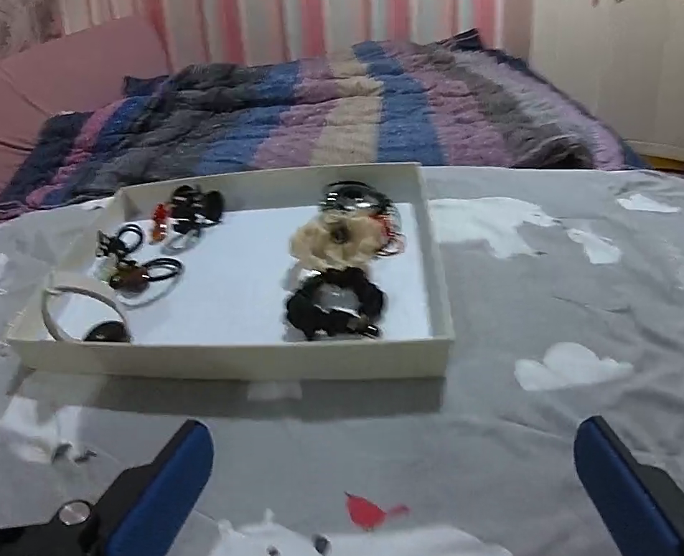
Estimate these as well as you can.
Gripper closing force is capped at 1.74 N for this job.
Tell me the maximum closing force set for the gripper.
1.74 N
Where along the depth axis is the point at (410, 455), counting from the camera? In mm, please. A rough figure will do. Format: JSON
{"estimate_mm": 221}
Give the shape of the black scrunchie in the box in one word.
Ring
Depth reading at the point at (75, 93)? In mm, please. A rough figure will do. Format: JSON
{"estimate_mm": 1747}
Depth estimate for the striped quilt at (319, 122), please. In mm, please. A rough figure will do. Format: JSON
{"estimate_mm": 1298}
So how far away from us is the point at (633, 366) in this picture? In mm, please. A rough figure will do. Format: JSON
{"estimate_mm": 243}
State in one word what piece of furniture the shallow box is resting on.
Bed
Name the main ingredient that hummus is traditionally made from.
Chickpeas
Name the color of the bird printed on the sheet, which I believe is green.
It's red, not green.
